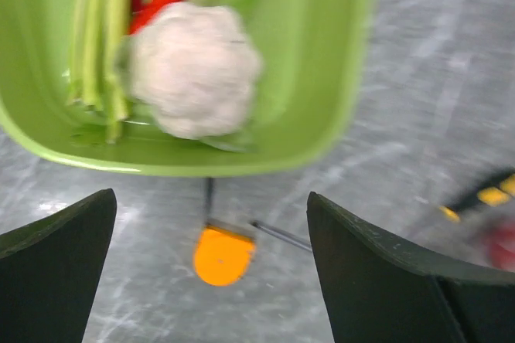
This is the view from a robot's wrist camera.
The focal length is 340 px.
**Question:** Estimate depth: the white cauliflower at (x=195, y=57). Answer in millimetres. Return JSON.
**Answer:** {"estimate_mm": 231}

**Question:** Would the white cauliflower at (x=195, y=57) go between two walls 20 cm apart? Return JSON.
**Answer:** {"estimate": true}

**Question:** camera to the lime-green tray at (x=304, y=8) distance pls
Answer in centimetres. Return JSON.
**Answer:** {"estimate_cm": 31.9}

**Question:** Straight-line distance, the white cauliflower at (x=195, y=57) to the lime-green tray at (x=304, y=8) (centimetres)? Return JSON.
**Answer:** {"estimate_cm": 15.1}

